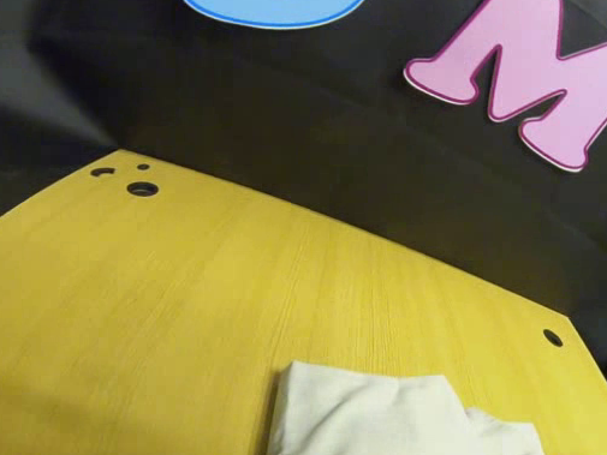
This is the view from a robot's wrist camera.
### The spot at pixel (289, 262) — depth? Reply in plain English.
55.4cm.

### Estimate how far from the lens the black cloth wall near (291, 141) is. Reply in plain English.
Looks like 61.6cm.

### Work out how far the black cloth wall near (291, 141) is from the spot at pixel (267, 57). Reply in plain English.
I'd say 16.5cm.

